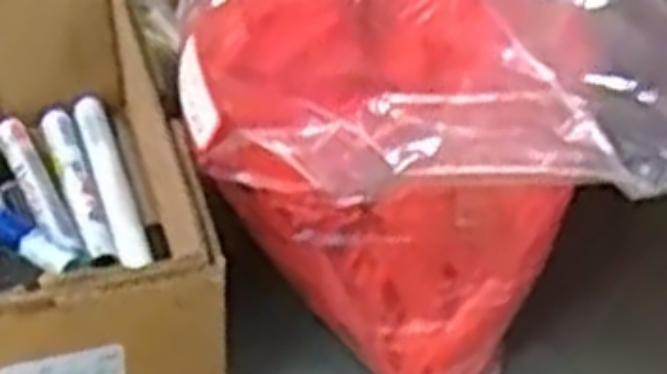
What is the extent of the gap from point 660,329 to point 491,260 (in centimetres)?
10.5

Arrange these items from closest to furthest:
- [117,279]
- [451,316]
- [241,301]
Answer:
1. [117,279]
2. [451,316]
3. [241,301]

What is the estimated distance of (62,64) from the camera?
66.7 cm

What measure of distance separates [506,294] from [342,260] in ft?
0.23

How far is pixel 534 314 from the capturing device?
62.3 centimetres

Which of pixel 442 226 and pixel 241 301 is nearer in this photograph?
pixel 442 226

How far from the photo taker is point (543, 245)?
1.874 feet

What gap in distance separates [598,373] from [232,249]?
0.17 meters

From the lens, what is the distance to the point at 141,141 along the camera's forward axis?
684mm

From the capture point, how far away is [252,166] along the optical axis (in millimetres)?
564

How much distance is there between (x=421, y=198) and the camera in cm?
55.4

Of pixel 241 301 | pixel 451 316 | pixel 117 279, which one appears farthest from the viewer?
pixel 241 301

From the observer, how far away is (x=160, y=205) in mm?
653

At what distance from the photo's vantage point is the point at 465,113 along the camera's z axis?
47.5 centimetres

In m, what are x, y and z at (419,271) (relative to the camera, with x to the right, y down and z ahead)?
(0.036, 0.035, 0.564)

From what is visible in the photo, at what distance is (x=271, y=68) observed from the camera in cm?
56.0

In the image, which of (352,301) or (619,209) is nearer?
(352,301)

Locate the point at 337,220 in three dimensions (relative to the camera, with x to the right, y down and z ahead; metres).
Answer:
(0.001, 0.014, 0.566)

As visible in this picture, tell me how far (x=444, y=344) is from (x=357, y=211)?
7.0cm

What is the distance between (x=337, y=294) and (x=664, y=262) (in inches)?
6.68

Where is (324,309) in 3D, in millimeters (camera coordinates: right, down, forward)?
(-4, 51, 575)

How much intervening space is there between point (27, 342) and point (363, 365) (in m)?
0.15

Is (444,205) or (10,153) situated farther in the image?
(10,153)
